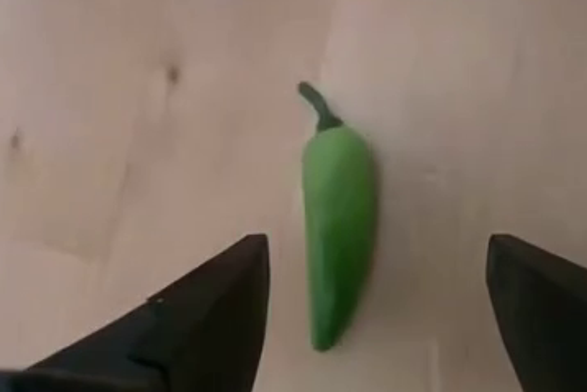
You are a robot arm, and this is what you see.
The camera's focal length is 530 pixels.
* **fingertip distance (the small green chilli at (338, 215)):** 0.9 in
